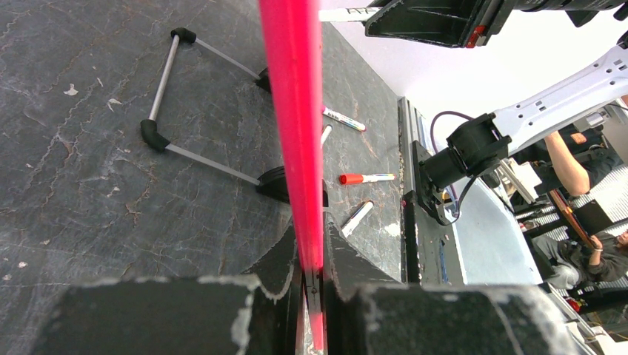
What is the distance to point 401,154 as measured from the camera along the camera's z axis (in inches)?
24.08

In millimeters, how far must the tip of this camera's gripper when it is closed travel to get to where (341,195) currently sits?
230

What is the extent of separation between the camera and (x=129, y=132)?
0.224m

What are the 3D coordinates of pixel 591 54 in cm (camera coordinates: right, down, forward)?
(60.6, -27.8, 70.8)

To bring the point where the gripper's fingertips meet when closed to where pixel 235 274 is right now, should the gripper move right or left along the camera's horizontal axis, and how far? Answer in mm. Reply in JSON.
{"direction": "left", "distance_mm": 58}

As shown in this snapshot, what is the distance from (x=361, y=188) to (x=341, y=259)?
13.13 inches

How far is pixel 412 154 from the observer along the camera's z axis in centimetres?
62.8

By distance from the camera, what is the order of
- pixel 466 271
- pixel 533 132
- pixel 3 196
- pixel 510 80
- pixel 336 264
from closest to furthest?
pixel 336 264 → pixel 3 196 → pixel 533 132 → pixel 466 271 → pixel 510 80

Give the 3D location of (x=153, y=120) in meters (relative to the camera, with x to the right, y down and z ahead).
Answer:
(-0.124, -0.044, 0.239)

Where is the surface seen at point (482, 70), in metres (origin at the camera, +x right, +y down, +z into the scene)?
(0.392, -0.261, 0.767)

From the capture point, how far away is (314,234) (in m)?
0.078

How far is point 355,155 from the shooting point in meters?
0.458

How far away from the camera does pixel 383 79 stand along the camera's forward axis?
2.627 ft

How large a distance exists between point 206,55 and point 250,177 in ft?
0.476

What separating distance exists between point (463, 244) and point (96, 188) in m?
0.572

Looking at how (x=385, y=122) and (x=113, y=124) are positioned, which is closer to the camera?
(x=113, y=124)

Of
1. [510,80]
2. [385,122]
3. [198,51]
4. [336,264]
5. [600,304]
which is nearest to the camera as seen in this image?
[336,264]

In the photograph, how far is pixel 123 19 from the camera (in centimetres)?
27.4

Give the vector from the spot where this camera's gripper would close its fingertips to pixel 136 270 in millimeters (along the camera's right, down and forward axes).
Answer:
(-103, 34, 34)

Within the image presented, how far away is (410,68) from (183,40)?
1.981ft

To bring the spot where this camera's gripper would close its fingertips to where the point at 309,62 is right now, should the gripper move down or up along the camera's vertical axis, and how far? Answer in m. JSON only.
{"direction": "up", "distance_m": 0.036}

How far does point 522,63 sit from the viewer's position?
739 millimetres

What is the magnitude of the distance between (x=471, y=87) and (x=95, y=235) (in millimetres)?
844

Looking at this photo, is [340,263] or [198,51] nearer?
[340,263]

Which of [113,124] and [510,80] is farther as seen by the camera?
[510,80]

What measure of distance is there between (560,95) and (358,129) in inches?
12.21

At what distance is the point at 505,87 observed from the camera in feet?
2.583
